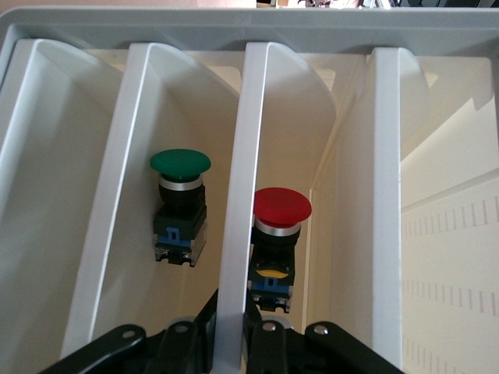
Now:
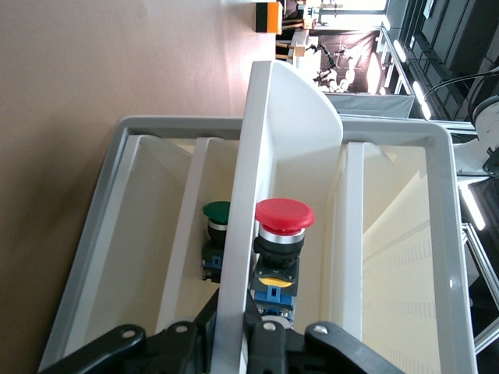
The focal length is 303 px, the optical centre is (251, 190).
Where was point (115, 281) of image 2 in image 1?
[13, 271]
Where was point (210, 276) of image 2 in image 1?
[166, 256]
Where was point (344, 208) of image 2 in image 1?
[367, 152]
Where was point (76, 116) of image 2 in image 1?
out of view
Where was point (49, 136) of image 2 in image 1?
out of view
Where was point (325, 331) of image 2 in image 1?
on the gripper
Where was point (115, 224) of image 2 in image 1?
[0, 183]
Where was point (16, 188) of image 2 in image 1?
out of view
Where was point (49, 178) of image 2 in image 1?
out of view
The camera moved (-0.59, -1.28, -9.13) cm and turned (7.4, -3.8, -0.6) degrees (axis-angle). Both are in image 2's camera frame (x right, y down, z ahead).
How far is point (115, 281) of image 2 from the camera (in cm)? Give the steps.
Match in image 1: (13, 271)
Lens distortion: small
Without the rotation = (13, 271) rotated by (-7.4, 3.8, 0.6) degrees = (34, 307)
Shift in x = 34 − 115 = -81 px
Pixels from centre = 34 − 251 = -217 px
Depth = (focal length × move right − pixels from centre × move ahead) / shift = (303 × (-0.59) − (-217) × (-9.13)) / (-81) = (-178.77 − 1981.21) / (-81) = -2159.98 / (-81) = 26.7 cm
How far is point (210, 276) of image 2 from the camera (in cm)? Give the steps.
Match in image 1: (166, 256)
Lens distortion: small
Without the rotation = (166, 256) rotated by (-7.4, 3.8, 0.6) degrees = (184, 296)
Shift in x = 184 − 210 = -26 px
Pixels from centre = 184 − 251 = -67 px
Depth = (focal length × move right − pixels from centre × move ahead) / shift = (303 × (-0.59) − (-67) × (-9.13)) / (-26) = (-178.77 − 611.71) / (-26) = -790.48 / (-26) = 30.4 cm
